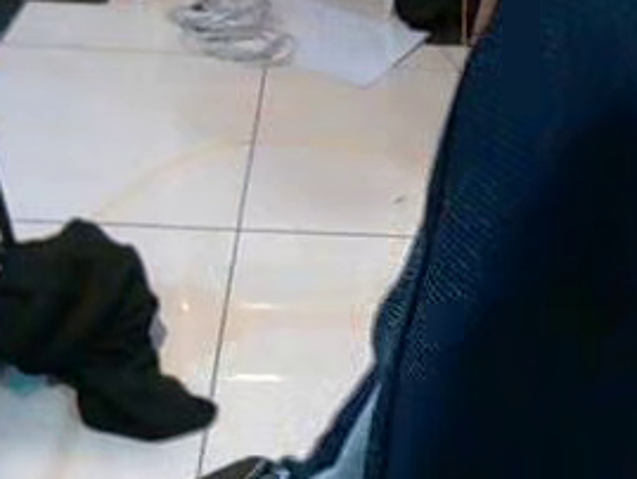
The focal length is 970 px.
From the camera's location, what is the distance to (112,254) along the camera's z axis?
50.22 inches

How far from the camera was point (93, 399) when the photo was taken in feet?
3.956

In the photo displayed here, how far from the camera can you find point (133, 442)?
1188 millimetres

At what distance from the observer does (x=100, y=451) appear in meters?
1.173

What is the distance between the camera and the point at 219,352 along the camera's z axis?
131.3 cm

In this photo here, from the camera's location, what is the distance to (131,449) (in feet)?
3.864
